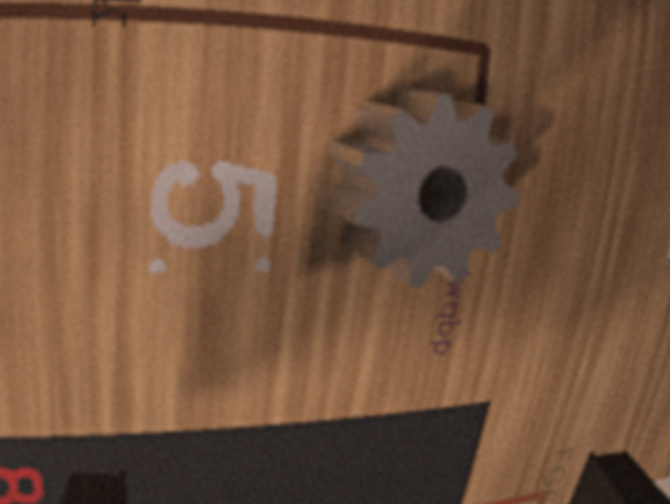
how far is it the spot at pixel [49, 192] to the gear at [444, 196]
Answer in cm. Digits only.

6.3

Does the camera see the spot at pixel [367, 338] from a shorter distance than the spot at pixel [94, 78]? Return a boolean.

false

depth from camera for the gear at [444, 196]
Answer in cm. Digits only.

11.1

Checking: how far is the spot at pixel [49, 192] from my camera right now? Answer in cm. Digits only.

9.2

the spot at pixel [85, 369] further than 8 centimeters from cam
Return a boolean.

true

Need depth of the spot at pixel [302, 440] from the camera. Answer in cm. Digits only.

12.3

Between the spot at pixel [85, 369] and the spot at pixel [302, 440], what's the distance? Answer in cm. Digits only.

4.4

